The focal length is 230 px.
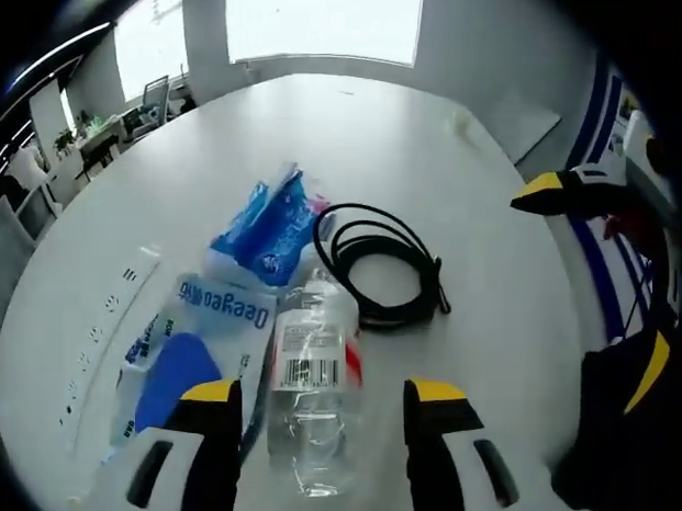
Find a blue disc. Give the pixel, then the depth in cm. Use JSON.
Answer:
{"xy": [174, 363], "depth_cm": 14.6}

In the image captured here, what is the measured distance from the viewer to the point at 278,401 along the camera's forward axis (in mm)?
111

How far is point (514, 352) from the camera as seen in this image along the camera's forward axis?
17.3cm

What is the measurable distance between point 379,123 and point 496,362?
53.7cm

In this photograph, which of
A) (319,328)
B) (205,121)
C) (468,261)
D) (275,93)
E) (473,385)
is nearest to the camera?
(319,328)

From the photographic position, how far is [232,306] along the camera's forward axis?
0.583ft

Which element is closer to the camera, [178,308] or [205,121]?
[178,308]

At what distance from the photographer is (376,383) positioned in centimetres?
16.2

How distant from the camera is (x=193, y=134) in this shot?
493 millimetres

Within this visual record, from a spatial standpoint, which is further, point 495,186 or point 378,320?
point 495,186

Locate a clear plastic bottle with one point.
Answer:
(311,384)

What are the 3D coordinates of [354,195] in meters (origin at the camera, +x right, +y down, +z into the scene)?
(0.017, -0.078, 0.299)

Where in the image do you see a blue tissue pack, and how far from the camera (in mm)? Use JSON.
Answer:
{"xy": [263, 220], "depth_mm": 206}

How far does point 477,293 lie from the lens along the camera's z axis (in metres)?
0.21

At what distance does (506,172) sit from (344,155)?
38.8 centimetres

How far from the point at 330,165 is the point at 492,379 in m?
0.35

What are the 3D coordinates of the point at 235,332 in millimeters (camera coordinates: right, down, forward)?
(-87, 63, 172)

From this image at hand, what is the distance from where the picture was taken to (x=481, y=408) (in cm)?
14.3

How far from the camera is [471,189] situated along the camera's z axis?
341 mm

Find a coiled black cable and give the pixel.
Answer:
(378, 263)

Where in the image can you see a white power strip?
(98, 339)

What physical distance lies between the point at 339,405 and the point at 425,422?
0.05m

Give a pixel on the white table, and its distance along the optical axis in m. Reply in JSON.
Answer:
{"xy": [466, 181], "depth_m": 0.356}
